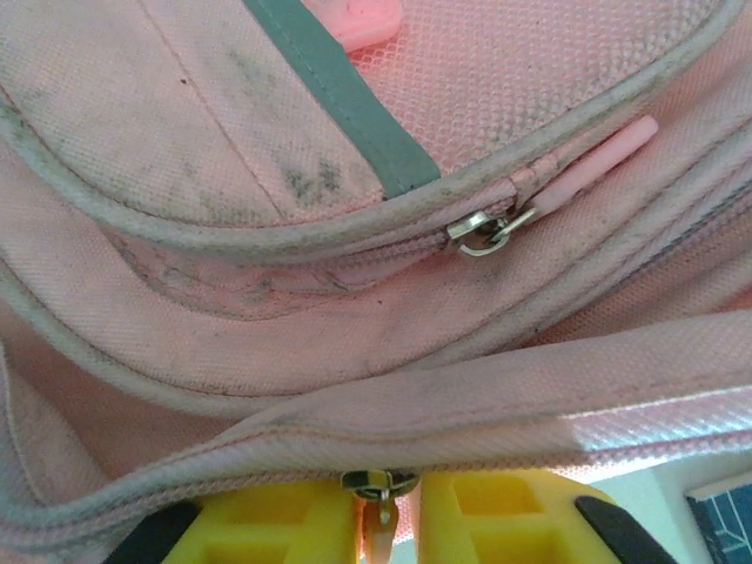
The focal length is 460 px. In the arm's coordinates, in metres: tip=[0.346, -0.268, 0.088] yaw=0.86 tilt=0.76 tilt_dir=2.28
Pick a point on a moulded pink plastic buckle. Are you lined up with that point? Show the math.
Moulded pink plastic buckle: pixel (358, 24)
Where the gripper would land if lowered vertically: (384, 453)
Offset right in the picture ≈ -0.008 m
Offset up in the picture ≈ 0.077 m
Picture right, in the arm's axes = (cos(yaw), sin(yaw)) = (cos(0.86), sin(0.86)) = (0.652, 0.758)
Picture up, in the arm's axes = (-sin(yaw), cos(yaw)) = (-0.758, 0.652)
Move = offset right · picture right + offset up · picture up = -0.008 · (0.652, 0.758) + 0.077 · (-0.758, 0.652) = (-0.064, 0.044) m
Goal = tip + move = (0.346, -0.268) + (-0.064, 0.044) = (0.282, -0.224) m
Distance to move = √((-0.064)² + 0.044²) = 0.078 m
Lined up (within 0.02 m)? 0.078 ≥ 0.02, so no
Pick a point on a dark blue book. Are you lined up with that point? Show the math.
Dark blue book: pixel (722, 504)
Where the gripper would land if lowered vertically: (384, 453)
Offset right in the picture ≈ 0.125 m
Offset up in the picture ≈ -0.021 m
Picture right, in the arm's axes = (cos(yaw), sin(yaw)) = (cos(0.86), sin(0.86)) = (0.652, 0.758)
Picture up, in the arm's axes = (-sin(yaw), cos(yaw)) = (-0.758, 0.652)
Move = offset right · picture right + offset up · picture up = 0.125 · (0.652, 0.758) + (-0.021) · (-0.758, 0.652) = (0.097, 0.081) m
Goal = tip + move = (0.346, -0.268) + (0.097, 0.081) = (0.443, -0.187) m
Distance to move = √(0.097² + 0.081²) = 0.126 m
Lined up (within 0.02 m)? 0.126 ≥ 0.02, so no
